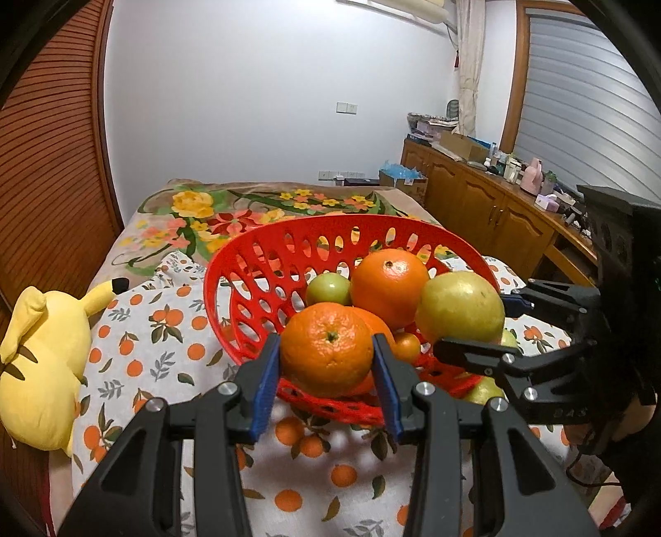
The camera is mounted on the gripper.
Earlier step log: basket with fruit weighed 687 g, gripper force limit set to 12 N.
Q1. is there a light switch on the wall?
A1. Yes, on the white wall

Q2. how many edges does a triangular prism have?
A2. A triangular prism has nine edges.

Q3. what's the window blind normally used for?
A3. It blocks or controls light coming through the window and gives privacy.

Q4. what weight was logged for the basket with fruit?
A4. 687 g

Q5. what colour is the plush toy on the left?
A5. Yellow, with a black ear tip

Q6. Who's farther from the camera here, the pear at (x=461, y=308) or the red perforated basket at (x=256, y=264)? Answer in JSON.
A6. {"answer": "red perforated basket"}

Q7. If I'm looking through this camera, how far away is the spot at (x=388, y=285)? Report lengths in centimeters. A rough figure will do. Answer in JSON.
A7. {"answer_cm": 21}

